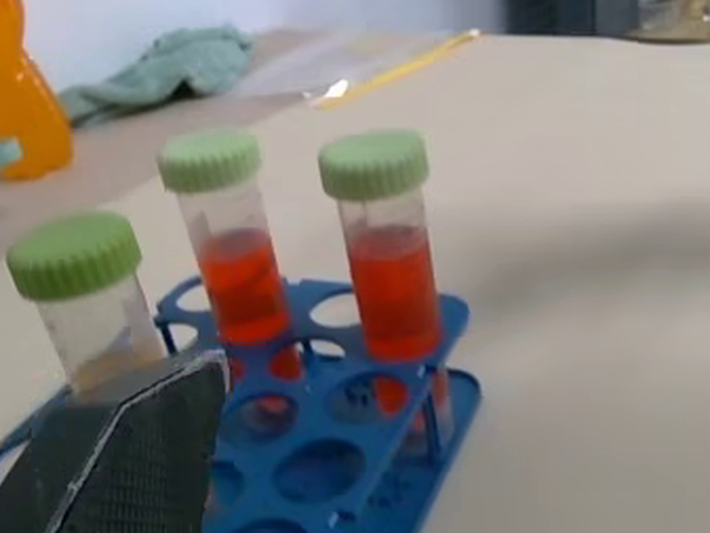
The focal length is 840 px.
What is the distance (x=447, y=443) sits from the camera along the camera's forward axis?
30.4cm

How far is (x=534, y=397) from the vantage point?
0.33 meters

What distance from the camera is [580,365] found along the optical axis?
0.34m

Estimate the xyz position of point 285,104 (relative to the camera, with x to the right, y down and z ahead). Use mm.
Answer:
(-59, -141, 749)

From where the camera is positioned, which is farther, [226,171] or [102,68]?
[102,68]

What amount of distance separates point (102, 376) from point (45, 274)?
0.116ft

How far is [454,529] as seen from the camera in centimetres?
27.3

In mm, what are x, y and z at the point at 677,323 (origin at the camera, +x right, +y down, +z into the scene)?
(140, 25, 352)

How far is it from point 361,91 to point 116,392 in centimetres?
68.9

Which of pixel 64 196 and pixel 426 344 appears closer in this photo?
pixel 426 344

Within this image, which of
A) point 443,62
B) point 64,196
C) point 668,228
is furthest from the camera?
point 443,62

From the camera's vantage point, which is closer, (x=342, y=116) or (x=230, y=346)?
(x=230, y=346)

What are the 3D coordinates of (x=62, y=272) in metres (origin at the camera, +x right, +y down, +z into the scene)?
(-0.078, 0.002, 0.232)

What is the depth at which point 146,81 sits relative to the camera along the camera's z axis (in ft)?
2.56

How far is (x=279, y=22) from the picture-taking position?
0.98 metres

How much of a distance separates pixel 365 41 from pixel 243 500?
0.71 m

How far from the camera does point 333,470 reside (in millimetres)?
253

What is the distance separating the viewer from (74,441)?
72mm

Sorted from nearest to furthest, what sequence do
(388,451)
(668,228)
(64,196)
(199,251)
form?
(388,451) → (199,251) → (668,228) → (64,196)

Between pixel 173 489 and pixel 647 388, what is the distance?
0.893ft

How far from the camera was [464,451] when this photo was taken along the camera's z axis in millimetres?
306

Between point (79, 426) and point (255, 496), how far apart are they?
6.86 inches

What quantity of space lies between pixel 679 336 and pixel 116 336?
0.23 metres
